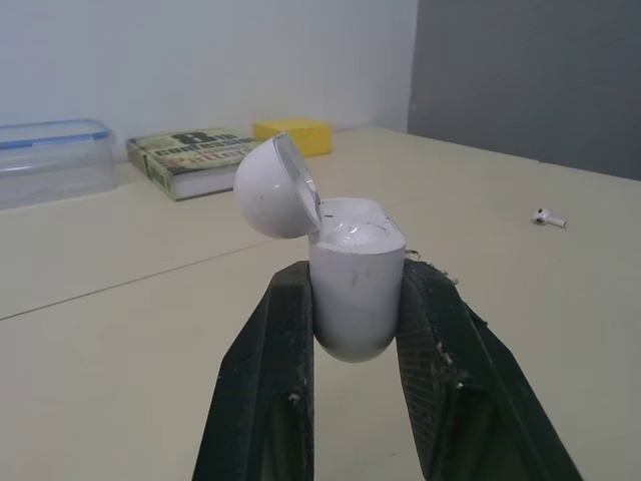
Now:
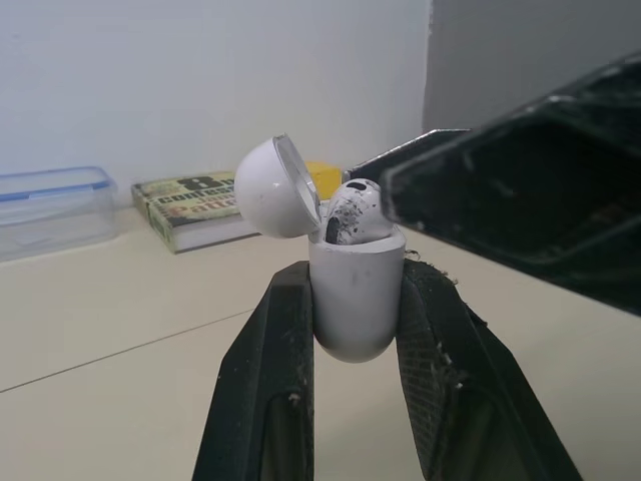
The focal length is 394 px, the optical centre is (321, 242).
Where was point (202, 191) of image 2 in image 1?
[198, 145]
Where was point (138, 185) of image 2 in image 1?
[133, 140]
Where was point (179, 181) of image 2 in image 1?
[173, 136]
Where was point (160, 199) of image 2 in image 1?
[157, 152]
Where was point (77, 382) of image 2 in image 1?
[100, 303]
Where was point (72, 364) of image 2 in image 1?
[93, 289]
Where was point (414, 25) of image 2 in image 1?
out of view
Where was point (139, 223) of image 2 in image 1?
[137, 176]
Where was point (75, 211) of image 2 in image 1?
[76, 161]
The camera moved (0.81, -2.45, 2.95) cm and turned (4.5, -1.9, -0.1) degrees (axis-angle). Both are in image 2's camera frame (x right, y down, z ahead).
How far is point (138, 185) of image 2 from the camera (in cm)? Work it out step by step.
In image 1: (133, 140)
Lens distortion: small
With the camera's turn undone = (133, 140) rotated by (-4.5, 1.9, 0.1) degrees = (152, 173)
Parallax in x = 152 - 138 = 14 px
Pixels from centre = 152 - 321 = -169 px
Depth = (focal length × move right - pixels from centre × move ahead) / parallax = (394 × 0.81 - (-169) × 2.95) / 14 = (319.14 - (-498.55)) / 14 = 817.69 / 14 = 58.4 cm
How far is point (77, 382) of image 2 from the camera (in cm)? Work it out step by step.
In image 1: (100, 303)
Lens distortion: small
With the camera's turn undone = (100, 303) rotated by (-4.5, 1.9, 0.1) degrees = (114, 333)
Parallax in y = 333 - 382 = -49 px
Pixels from centre = 333 - 242 = 91 px
Depth = (focal length × move down - pixels from centre × move ahead) / parallax = (394 × (-2.45) - 91 × 2.95) / (-49) = (-965.3 - 268.45) / (-49) = -1233.75 / (-49) = 25.2 cm
